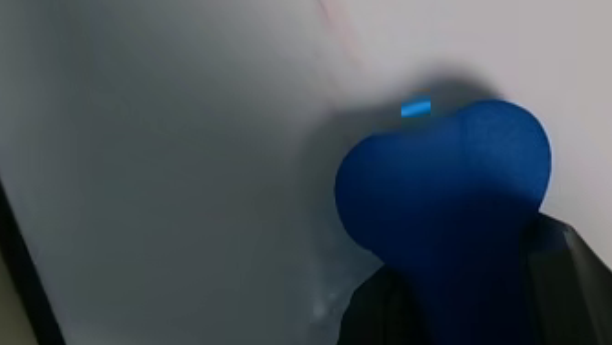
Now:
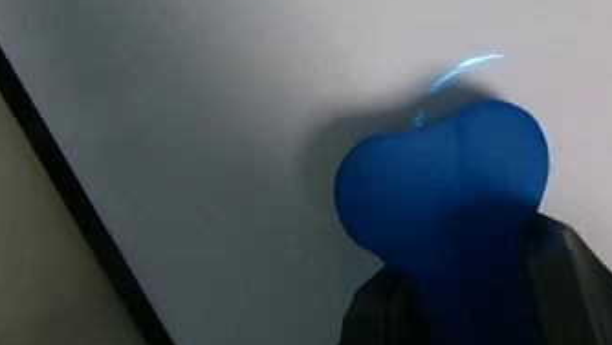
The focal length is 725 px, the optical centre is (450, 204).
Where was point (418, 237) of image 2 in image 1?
moved
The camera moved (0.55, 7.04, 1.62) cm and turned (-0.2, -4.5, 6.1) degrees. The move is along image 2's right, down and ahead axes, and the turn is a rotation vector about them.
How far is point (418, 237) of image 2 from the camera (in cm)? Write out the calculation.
In image 1: it moved, so can't triangulate
Depth ≈ 13.2 cm
